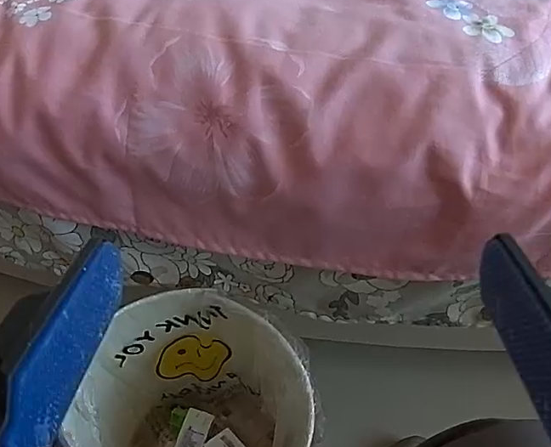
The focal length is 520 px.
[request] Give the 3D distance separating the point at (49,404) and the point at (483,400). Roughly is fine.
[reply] about 31 in
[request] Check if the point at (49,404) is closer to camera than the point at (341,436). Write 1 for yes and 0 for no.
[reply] 1
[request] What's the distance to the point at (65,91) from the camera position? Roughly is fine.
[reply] about 15 in
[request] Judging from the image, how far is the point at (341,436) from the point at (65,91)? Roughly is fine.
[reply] about 23 in
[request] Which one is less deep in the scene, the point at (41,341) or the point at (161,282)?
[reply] the point at (41,341)
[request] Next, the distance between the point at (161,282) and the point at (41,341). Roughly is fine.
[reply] about 19 in
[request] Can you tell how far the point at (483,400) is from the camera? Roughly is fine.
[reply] about 29 in
